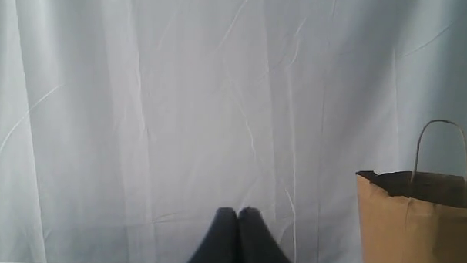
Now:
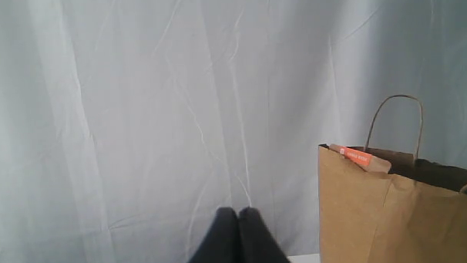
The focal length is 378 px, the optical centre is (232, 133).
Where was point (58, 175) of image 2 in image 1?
[111, 165]
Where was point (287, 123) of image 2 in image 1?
[341, 135]
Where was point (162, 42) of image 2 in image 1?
[222, 44]
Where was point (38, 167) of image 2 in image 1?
[93, 156]
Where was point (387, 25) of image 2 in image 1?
[459, 43]
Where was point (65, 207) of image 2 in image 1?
[114, 197]
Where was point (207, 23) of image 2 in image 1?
[269, 28]
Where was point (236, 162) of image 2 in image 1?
[284, 170]
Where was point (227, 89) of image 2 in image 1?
[282, 95]
